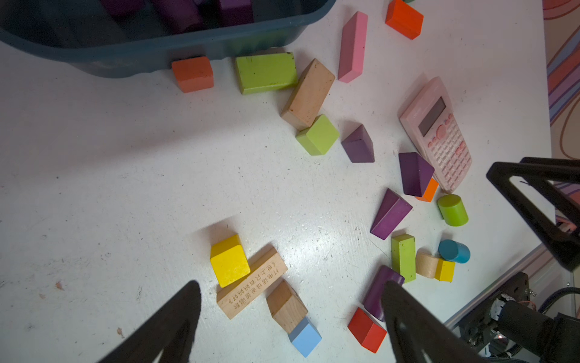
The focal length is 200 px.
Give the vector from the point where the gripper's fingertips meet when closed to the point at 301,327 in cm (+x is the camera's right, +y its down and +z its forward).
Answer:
(1.2, 11.1, 14.0)

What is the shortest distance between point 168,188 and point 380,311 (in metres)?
0.280

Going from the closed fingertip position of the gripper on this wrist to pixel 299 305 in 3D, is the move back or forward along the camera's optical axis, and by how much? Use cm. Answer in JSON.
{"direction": "forward", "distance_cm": 11.7}

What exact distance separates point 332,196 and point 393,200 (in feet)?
0.274

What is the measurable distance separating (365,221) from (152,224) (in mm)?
244

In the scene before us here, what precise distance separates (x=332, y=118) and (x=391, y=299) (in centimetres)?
19.5

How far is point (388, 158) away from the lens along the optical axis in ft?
0.913

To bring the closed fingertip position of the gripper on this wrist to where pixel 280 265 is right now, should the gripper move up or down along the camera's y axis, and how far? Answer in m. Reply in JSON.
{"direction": "down", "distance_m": 0.038}

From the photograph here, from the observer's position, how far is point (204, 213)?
0.666 feet

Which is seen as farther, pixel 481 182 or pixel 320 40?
pixel 481 182

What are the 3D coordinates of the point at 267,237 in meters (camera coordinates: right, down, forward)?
(-0.026, 0.061, 0.227)

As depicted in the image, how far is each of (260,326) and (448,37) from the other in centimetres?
45.0

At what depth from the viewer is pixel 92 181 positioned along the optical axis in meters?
0.171

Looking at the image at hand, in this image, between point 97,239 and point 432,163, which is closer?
point 97,239

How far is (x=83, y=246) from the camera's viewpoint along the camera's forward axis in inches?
6.77

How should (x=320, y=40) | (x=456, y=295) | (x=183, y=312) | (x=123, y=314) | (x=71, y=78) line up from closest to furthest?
1. (x=183, y=312)
2. (x=71, y=78)
3. (x=123, y=314)
4. (x=320, y=40)
5. (x=456, y=295)

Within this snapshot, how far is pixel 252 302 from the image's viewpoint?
22.6 cm

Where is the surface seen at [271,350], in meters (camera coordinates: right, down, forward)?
(-0.022, 0.188, 0.237)

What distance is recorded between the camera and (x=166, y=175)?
0.621 ft

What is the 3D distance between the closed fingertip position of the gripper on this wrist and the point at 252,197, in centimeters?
13.4

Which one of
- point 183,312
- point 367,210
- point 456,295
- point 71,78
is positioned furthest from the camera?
point 456,295

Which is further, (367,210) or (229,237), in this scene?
(367,210)

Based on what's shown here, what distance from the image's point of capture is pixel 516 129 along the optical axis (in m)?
0.377

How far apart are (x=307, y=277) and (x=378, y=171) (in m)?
0.158

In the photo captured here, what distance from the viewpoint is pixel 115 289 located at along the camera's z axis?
0.596 ft

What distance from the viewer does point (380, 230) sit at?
0.274 meters

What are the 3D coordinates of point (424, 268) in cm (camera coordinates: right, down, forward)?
(19.8, 12.4, 30.0)
